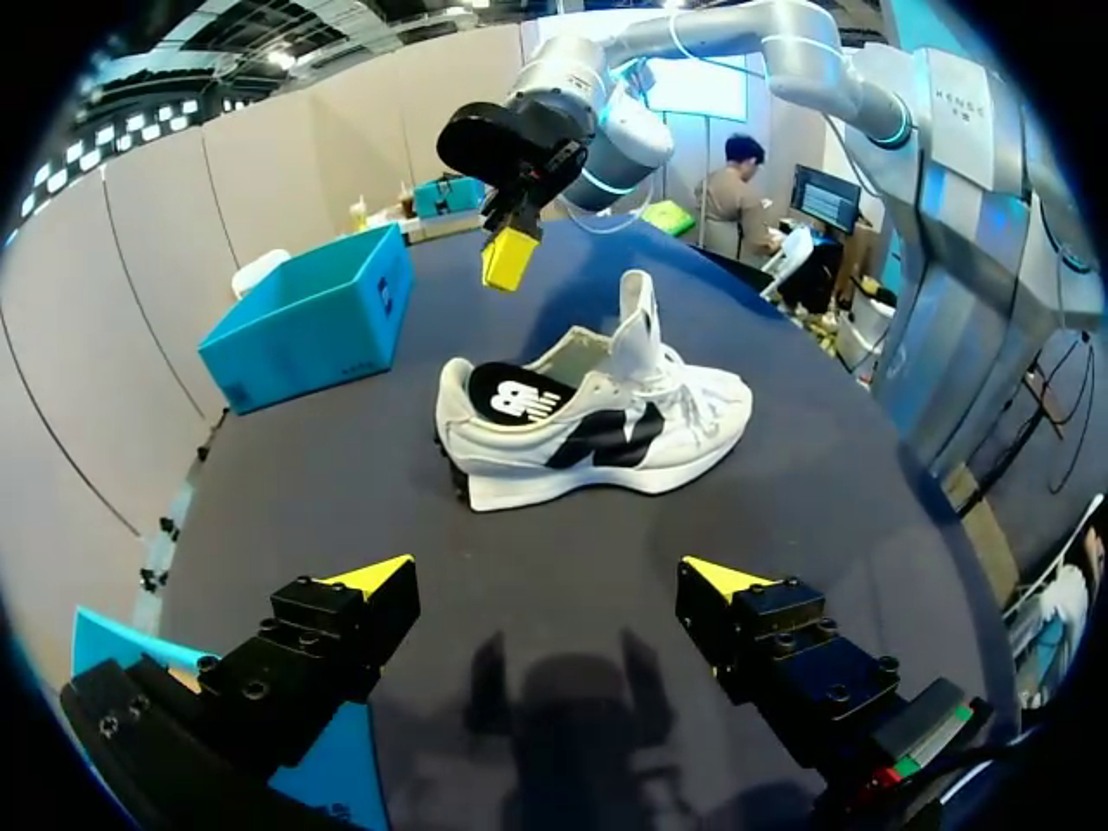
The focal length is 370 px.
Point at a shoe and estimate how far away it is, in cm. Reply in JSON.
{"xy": [610, 411], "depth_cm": 26.3}
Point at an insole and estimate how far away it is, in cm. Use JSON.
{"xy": [513, 397], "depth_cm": 28.1}
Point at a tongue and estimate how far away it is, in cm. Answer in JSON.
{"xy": [636, 341], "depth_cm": 23.1}
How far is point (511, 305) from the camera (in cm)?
57.6
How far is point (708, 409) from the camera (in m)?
0.286
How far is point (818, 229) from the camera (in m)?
1.799
